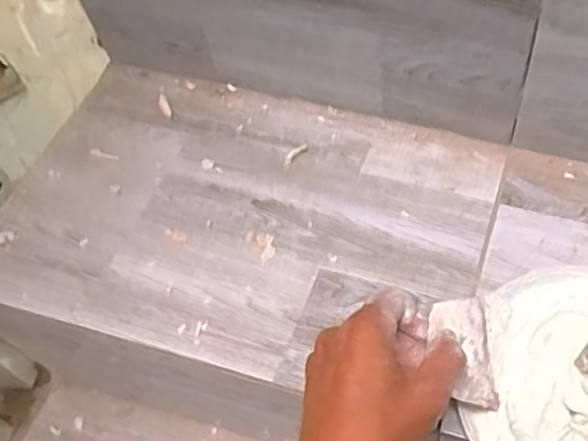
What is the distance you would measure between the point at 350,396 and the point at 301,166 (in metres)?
0.283

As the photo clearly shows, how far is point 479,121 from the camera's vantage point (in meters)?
0.542

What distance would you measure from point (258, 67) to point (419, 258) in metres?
0.238

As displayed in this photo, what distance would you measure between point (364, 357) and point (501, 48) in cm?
27.5

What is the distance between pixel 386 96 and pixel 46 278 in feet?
1.032

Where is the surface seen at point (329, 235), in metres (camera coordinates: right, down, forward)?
(0.031, 0.012, 0.520)

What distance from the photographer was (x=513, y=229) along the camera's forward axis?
49.9 centimetres

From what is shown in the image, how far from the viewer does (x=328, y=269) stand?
0.500 metres

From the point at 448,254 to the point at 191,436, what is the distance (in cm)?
32.6

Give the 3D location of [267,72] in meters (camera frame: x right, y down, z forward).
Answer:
(-0.021, -0.135, 0.599)

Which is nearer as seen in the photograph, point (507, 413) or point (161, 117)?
point (507, 413)

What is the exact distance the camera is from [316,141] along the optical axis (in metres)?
0.580

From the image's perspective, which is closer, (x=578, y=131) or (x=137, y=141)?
(x=578, y=131)

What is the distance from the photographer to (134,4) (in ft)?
1.981

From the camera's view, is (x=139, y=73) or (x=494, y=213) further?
(x=139, y=73)

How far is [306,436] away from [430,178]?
284mm

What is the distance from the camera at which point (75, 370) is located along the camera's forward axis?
2.293 ft

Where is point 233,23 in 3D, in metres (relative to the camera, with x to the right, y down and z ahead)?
(-0.048, -0.167, 0.566)

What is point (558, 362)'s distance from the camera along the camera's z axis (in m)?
0.401

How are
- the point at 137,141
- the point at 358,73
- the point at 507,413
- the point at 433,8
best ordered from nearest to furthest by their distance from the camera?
the point at 507,413, the point at 433,8, the point at 358,73, the point at 137,141

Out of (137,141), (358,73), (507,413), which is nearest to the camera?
(507,413)

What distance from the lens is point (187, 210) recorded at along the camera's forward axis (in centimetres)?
55.4

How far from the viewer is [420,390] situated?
0.325 meters
